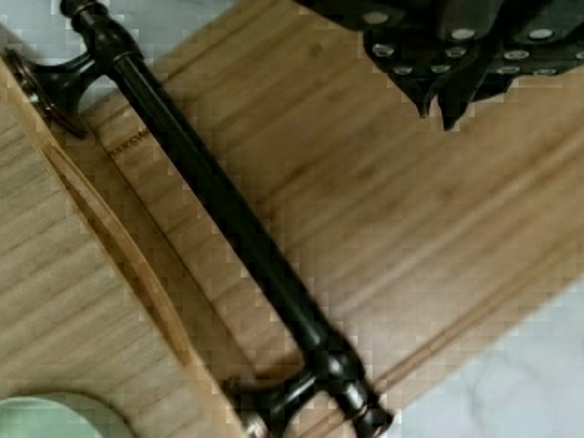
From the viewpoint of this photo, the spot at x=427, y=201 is 15.3 inches away.
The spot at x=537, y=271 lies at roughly 14.7 inches from the camera.
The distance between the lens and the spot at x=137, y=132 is 16.2 inches.
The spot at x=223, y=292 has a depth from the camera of 15.3 inches.
